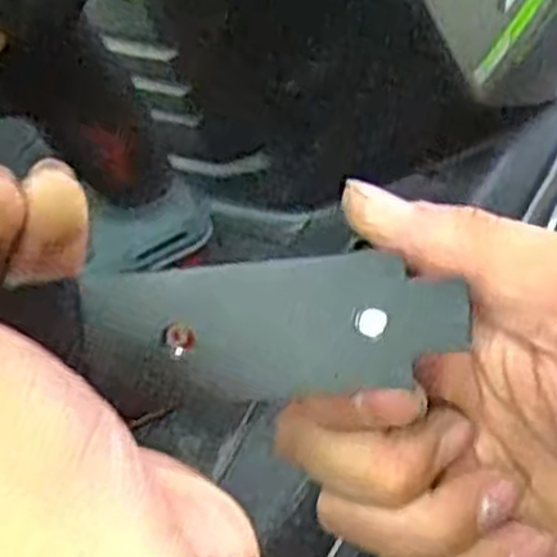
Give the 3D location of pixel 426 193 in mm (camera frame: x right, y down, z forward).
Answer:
(90, -51, 573)

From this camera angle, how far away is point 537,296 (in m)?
0.219

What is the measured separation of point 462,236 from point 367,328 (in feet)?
0.113

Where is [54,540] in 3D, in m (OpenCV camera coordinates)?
(-0.032, 0.038, 0.133)

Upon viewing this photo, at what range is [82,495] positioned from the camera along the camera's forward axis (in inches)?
5.48

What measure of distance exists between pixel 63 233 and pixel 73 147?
0.190 m

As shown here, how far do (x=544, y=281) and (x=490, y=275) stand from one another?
0.013 m

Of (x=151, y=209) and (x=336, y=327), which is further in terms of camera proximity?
(x=151, y=209)

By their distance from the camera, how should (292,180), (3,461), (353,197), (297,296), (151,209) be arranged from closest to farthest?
1. (3,461)
2. (297,296)
3. (353,197)
4. (151,209)
5. (292,180)

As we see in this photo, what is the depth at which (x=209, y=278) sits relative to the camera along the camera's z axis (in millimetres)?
205

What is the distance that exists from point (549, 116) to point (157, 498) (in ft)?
1.642

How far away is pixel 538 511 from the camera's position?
0.256m

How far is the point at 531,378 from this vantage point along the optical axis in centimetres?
23.0

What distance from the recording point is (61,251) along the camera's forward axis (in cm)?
20.8

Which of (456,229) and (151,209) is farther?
(151,209)

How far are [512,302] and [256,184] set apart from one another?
34.8 cm

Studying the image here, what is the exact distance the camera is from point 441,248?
0.218 m

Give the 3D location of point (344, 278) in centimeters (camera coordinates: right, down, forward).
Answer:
(1.4, 0.0, 20.4)

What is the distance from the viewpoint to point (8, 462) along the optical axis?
5.40 inches

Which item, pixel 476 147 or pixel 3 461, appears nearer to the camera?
pixel 3 461

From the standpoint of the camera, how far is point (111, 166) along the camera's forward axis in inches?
15.59

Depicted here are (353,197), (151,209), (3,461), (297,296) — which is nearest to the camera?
(3,461)

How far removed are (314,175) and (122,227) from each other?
0.174 meters
